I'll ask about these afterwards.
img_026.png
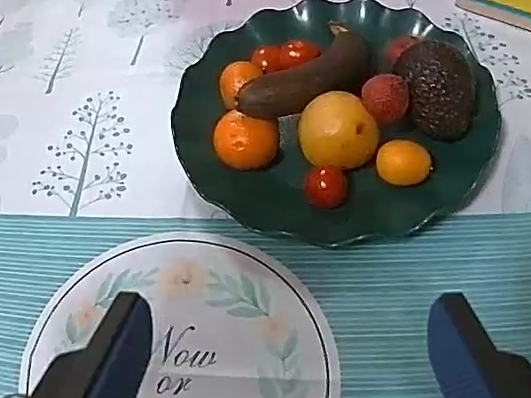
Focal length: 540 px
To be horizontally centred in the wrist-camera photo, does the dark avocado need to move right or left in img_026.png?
left
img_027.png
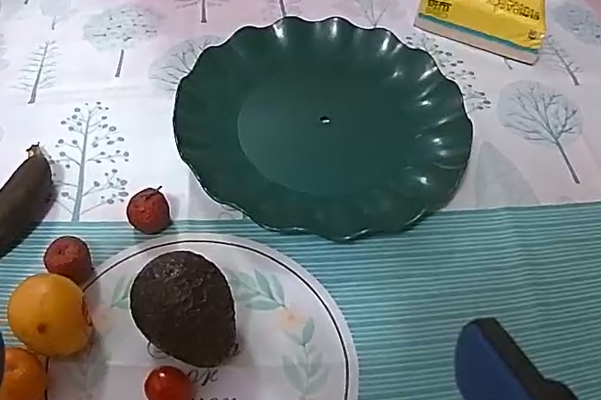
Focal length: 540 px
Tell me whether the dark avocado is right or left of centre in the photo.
left
